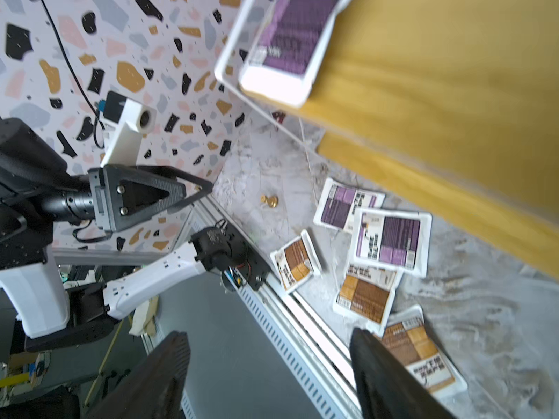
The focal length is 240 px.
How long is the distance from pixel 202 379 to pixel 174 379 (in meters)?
0.71

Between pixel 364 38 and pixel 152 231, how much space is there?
821 millimetres

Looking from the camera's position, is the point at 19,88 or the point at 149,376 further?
the point at 19,88

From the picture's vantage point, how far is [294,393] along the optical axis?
48.5cm

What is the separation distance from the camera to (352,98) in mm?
150

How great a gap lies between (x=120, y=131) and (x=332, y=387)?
0.51 meters

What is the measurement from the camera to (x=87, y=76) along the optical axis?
0.51 meters

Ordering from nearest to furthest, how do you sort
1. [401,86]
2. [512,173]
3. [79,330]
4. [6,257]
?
[512,173], [401,86], [6,257], [79,330]

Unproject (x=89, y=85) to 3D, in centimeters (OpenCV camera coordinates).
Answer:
(-43.2, -26.2, 51.4)

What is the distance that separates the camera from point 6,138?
0.23 m

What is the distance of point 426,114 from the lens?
0.408ft

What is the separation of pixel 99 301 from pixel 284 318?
1.198ft

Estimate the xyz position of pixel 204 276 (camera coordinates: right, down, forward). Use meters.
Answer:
(-0.233, 0.193, 0.715)

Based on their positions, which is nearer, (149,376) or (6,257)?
(149,376)

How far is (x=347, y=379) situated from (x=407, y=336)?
143 millimetres

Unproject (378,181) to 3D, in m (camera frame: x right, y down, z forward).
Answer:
(0.125, -0.034, 0.302)

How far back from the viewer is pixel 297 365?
1.607ft

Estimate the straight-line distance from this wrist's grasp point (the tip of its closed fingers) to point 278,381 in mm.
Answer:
509

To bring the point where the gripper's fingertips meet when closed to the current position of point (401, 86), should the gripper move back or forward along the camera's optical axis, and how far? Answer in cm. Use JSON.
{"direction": "forward", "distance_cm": 3.9}

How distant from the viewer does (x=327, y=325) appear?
47.2cm

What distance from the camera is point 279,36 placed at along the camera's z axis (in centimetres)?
18.1

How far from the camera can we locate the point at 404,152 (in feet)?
0.42

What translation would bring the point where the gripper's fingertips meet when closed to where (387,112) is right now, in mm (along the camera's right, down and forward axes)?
(65, -102, 41)

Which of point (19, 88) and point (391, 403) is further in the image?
point (19, 88)

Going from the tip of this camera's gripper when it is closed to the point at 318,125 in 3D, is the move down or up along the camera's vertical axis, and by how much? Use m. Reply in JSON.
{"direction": "up", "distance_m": 0.106}

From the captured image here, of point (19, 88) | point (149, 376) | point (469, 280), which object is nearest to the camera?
point (149, 376)

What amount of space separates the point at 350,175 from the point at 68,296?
22.02 inches
